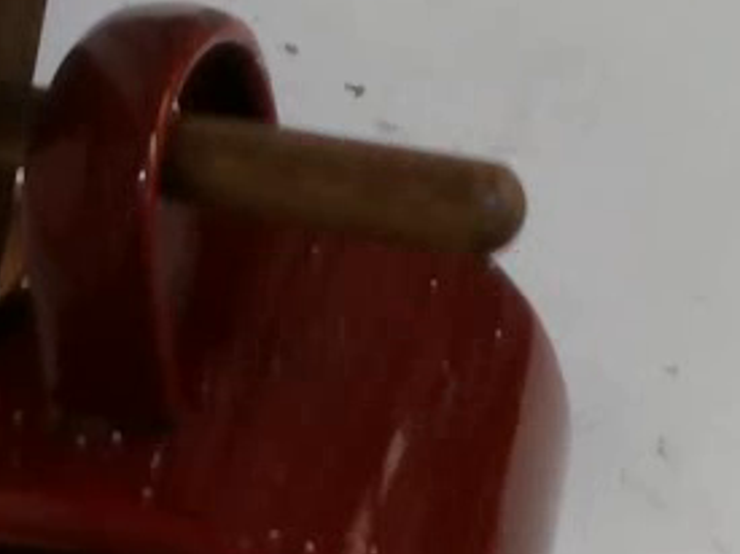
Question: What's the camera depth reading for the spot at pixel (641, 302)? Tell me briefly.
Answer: Its depth is about 15.2 inches.

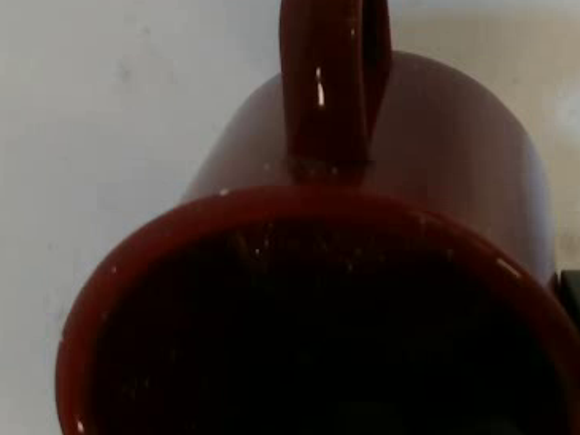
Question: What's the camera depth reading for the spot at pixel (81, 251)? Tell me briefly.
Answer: Its depth is about 14.8 inches.

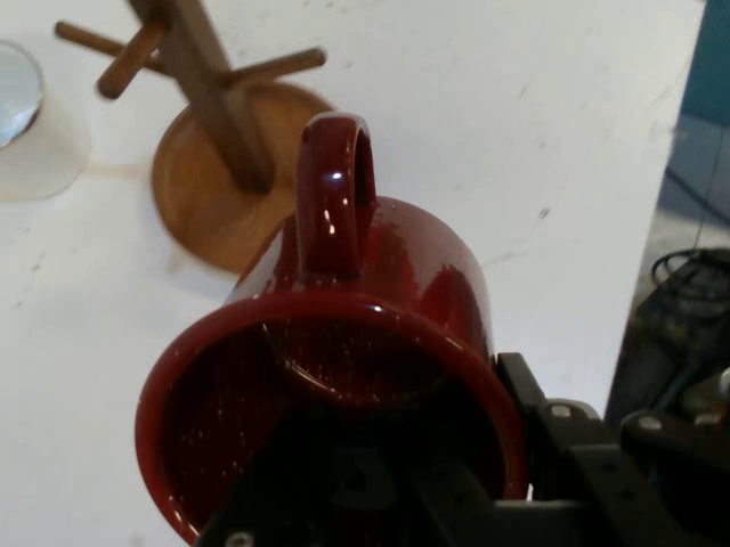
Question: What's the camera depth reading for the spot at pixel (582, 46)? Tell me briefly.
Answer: Its depth is about 20.4 inches.

